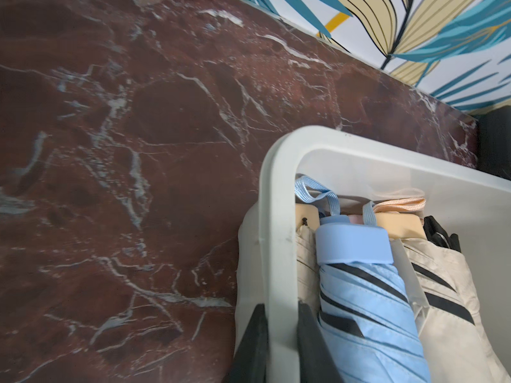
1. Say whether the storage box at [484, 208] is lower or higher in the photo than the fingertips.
Higher.
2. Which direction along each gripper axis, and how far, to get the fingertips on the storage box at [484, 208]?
Right: 20.1 centimeters, down: 2.2 centimeters and forward: 11.9 centimeters.
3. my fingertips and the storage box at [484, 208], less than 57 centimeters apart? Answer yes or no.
Yes.
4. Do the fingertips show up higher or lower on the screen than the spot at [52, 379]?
Higher.
